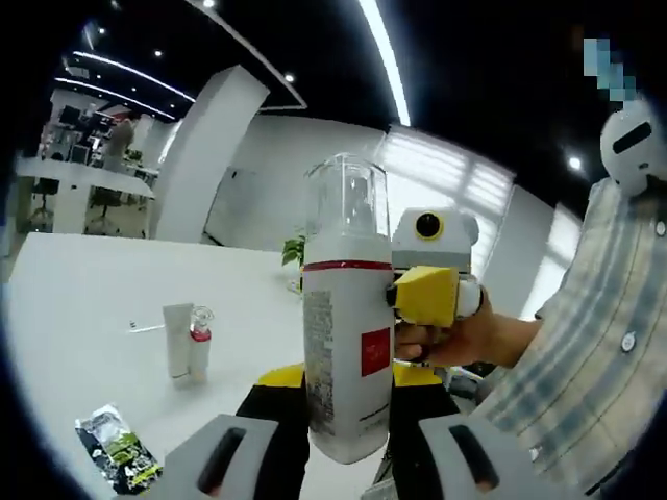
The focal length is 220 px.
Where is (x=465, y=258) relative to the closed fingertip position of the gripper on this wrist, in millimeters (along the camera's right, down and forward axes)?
(107, -54, 44)

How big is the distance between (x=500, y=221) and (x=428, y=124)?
1.454m

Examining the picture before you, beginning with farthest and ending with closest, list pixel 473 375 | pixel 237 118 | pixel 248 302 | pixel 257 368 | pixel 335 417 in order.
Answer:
pixel 237 118
pixel 473 375
pixel 248 302
pixel 257 368
pixel 335 417

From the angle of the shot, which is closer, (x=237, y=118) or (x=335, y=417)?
(x=335, y=417)

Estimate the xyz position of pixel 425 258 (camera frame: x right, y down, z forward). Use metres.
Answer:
(0.072, -0.004, 0.182)

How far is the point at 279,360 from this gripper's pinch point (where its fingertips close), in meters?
0.475

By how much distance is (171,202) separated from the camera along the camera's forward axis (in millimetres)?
1933

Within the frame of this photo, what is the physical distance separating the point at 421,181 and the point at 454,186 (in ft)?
1.278

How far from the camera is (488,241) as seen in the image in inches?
78.92

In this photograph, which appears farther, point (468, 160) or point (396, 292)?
point (468, 160)

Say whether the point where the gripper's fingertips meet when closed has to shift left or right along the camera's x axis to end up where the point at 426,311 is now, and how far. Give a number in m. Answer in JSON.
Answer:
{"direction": "right", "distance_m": 0.035}

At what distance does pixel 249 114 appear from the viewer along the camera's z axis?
7.026 ft

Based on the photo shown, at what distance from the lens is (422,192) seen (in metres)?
2.241

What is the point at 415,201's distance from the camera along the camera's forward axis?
7.445 feet

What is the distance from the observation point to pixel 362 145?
2.469 metres

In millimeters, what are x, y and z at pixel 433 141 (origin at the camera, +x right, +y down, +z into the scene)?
(1077, -1469, 2186)

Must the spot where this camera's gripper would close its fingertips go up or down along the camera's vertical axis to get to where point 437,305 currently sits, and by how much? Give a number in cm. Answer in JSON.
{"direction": "up", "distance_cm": 3.4}

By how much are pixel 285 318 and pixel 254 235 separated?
2.455m

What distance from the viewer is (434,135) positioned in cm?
217.7

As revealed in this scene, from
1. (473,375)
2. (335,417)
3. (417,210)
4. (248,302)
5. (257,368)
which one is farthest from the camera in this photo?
(473,375)

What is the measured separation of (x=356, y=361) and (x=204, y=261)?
3.259ft

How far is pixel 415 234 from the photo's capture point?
189 mm

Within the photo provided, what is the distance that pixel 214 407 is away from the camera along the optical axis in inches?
11.26

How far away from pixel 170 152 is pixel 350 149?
2.375 metres

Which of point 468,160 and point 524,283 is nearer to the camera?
point 524,283

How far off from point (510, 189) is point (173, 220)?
4.027 m

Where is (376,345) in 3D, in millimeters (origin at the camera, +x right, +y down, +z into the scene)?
(12, 30, 77)
